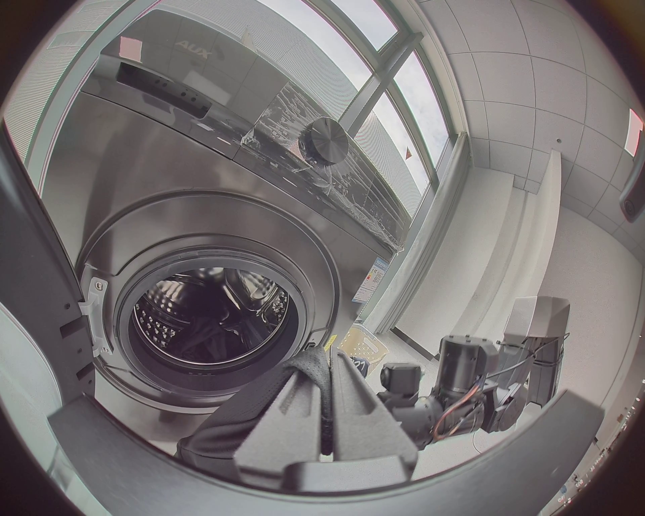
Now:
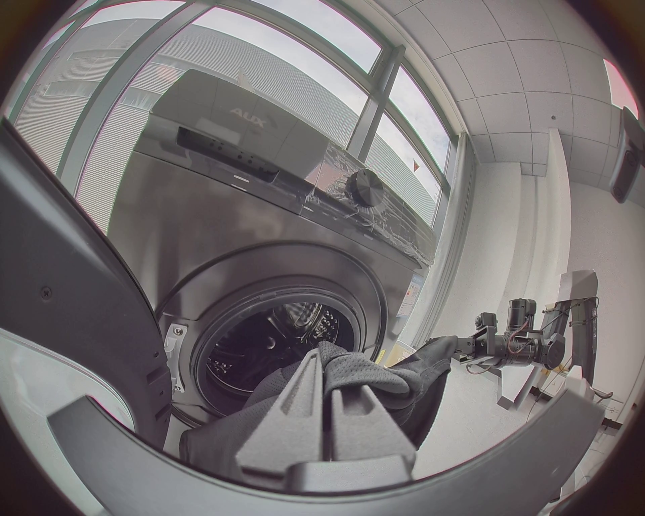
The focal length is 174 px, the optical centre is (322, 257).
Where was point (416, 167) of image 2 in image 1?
[408, 156]
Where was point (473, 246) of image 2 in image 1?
[451, 245]
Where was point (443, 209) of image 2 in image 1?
[428, 203]
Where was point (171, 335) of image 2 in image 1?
[93, 289]
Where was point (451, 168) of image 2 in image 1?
[444, 165]
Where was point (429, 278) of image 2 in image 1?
[402, 268]
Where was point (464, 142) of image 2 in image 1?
[463, 142]
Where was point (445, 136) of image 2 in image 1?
[445, 133]
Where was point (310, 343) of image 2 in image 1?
[266, 319]
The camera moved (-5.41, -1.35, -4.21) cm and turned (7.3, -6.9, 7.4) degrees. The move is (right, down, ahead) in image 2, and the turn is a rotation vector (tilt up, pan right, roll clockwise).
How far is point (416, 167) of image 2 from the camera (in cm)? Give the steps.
Match in image 1: (408, 156)
Lens distortion: too large to triangulate
Estimated depth ≈ 152.2 cm
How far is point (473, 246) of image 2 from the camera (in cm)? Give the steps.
Match in image 1: (451, 245)
Lens distortion: too large to triangulate
Estimated depth ≈ 186.6 cm
